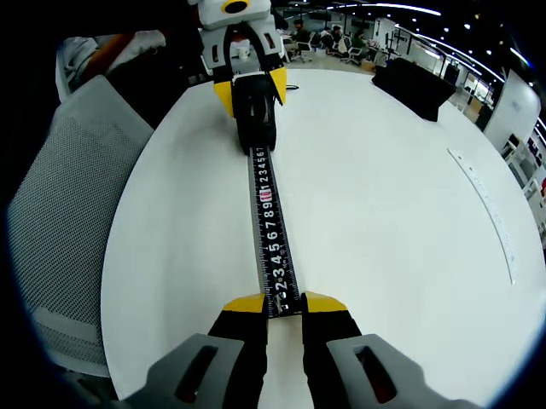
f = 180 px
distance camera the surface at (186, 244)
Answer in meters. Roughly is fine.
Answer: 0.15 m
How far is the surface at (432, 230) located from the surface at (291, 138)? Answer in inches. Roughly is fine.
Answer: 8 in
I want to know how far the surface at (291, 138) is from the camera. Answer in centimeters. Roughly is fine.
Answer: 23 cm
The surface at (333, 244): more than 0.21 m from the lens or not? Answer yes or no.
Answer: No
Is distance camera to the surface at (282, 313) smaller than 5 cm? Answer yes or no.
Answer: No
